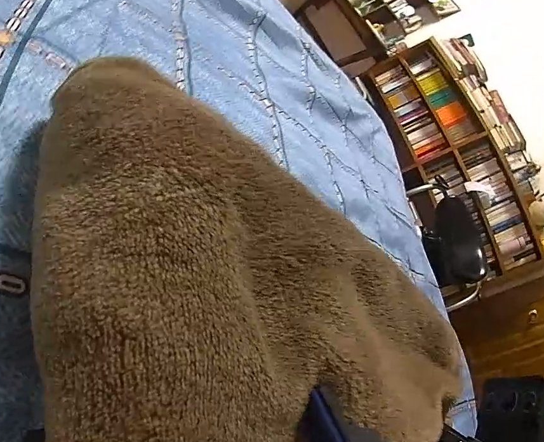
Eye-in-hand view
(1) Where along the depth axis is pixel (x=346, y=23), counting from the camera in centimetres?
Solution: 299
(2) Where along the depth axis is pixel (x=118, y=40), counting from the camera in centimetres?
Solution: 24
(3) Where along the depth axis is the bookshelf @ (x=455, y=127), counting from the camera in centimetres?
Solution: 226
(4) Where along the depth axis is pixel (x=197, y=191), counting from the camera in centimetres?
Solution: 10
